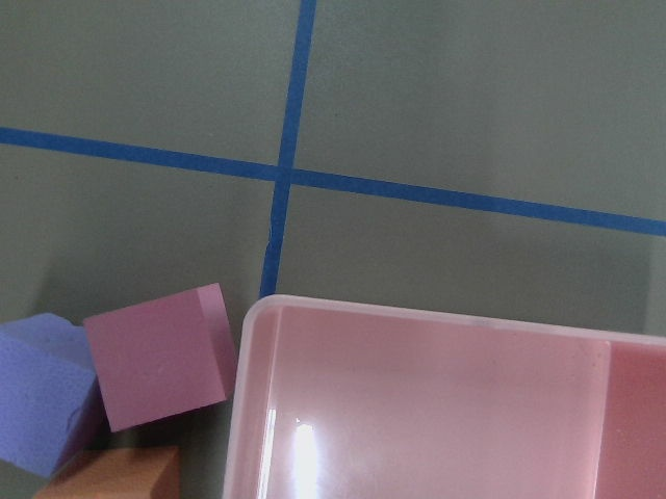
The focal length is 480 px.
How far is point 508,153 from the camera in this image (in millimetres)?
318

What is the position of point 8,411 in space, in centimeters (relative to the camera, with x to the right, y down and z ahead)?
(-16.5, 8.3, 24.2)

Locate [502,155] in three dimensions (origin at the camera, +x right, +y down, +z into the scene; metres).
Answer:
(0.112, -0.061, 0.318)

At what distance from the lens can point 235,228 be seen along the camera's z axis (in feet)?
1.008

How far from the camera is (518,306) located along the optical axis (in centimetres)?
31.7

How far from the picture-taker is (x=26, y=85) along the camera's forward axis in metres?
0.300

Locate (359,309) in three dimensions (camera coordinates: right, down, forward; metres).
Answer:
(0.012, 0.028, 0.215)

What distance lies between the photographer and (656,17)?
0.325 m

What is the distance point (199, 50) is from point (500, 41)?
0.197m

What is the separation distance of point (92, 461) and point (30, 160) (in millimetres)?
188

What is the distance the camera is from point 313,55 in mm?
311

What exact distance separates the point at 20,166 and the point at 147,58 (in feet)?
0.343

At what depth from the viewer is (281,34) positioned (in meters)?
0.310

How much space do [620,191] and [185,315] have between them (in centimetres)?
28.9

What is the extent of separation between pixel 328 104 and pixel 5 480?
0.312m

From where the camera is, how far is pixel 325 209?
0.311 meters

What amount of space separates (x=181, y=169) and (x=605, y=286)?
0.289 meters

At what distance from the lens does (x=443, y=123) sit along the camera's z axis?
316 mm
